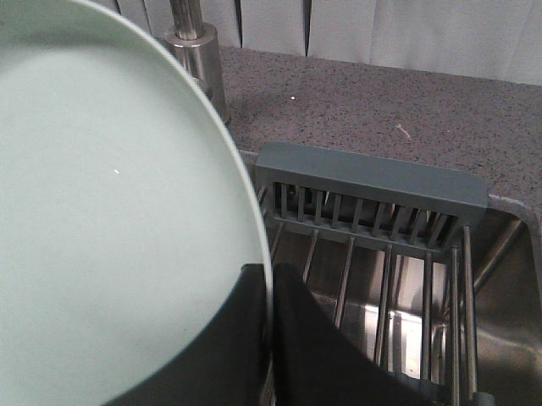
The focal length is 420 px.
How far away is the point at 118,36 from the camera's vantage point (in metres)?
0.132

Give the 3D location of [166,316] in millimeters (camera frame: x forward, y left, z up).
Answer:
(144, 36, -43)

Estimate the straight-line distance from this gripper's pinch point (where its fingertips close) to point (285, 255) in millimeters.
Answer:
293

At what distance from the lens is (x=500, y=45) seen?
430 mm

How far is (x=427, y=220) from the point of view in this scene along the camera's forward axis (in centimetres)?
36.3

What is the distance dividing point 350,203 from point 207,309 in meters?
0.254

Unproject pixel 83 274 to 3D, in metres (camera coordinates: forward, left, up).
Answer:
(0.155, 0.069, -0.031)

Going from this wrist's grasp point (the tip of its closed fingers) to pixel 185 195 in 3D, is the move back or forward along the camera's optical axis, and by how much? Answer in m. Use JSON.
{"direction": "forward", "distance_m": 0.019}

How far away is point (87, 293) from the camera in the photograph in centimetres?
15.5

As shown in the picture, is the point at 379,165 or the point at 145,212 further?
the point at 379,165

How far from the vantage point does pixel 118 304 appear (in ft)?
0.495

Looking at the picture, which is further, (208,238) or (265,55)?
(265,55)

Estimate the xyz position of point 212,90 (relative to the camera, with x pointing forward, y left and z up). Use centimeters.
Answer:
(37.7, 5.2, 9.1)

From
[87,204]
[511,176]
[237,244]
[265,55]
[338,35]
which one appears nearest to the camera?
[237,244]

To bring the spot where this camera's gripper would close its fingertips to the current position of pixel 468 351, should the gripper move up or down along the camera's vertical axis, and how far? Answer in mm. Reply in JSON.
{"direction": "down", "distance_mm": 79}

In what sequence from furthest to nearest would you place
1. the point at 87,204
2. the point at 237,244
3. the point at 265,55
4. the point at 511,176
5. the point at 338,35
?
the point at 265,55 > the point at 338,35 > the point at 511,176 > the point at 87,204 > the point at 237,244

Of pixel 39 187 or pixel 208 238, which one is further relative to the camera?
pixel 39 187

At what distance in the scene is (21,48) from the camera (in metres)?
0.151

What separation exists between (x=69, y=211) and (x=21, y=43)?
0.062 meters

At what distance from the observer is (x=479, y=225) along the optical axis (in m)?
0.354

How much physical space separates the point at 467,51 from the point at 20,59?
429 mm

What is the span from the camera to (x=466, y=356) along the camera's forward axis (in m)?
0.286

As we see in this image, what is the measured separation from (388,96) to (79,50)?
35.6 cm

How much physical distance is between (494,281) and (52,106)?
356 millimetres

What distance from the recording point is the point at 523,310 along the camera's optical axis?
0.304 meters

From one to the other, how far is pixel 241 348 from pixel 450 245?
0.335m

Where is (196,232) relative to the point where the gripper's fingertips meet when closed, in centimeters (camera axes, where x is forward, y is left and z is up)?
(1.8, 2.5, 1.6)
